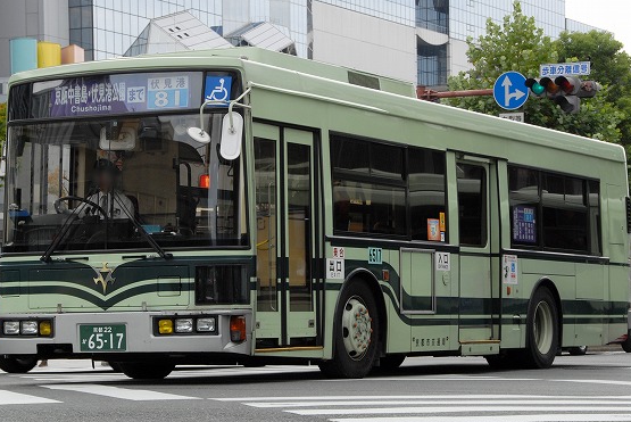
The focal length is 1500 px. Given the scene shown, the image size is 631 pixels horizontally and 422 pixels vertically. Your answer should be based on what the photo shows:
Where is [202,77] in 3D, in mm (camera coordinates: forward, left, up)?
(14278, 1069, 1263)

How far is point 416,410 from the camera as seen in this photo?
10981 millimetres

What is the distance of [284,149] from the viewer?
48.7ft

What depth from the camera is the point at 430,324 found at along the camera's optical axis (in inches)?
680

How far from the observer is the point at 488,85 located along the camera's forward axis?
4398 cm

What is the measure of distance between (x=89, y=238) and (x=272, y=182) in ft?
6.00

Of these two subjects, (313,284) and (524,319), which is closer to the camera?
(313,284)

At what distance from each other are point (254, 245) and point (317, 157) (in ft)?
5.29

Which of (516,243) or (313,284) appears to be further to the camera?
(516,243)

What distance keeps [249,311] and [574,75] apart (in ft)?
46.4

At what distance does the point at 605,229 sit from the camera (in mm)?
22087

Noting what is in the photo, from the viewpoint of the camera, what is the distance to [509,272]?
1920 centimetres

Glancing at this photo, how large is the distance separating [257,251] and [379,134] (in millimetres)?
2885

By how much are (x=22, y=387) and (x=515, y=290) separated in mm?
7450

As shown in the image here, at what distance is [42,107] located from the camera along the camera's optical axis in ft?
48.5

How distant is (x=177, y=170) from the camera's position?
14024 millimetres

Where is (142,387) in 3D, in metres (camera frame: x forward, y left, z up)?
(14.01, 1.61, -1.64)

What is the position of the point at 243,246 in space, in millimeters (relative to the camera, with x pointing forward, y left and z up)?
(14018, 667, -328)

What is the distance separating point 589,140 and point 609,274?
202 cm

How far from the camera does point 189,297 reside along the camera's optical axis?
14.0 m

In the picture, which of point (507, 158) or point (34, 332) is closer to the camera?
point (34, 332)
